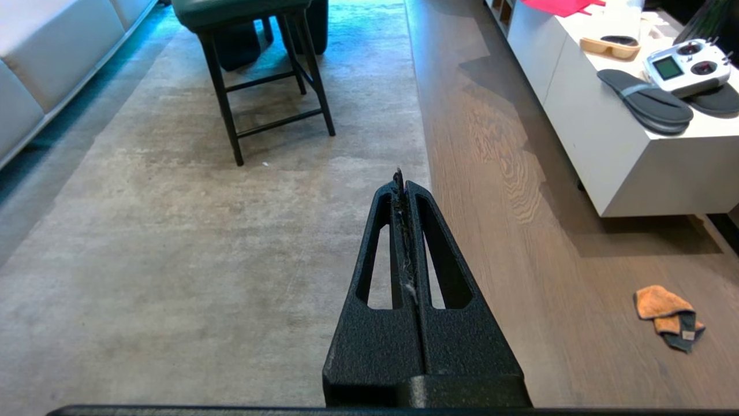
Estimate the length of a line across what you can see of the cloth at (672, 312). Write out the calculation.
True size ≈ 10.8 cm
Endpoints: (655, 330), (684, 300)
Apparent size = sqrt((684 - 655)^2 + (330 - 300)^2) = 42 px
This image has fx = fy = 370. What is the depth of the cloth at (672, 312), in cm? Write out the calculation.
Depth = focal length * true size / apparent size = 370 * 10.8 / 42 = 95.1 cm
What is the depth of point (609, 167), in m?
1.06
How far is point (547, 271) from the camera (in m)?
1.12
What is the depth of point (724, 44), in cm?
113.9
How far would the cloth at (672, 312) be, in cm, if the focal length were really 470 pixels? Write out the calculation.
Depth = focal length * true size / apparent size = 470 * 10.8 / 42 = 120.9 cm
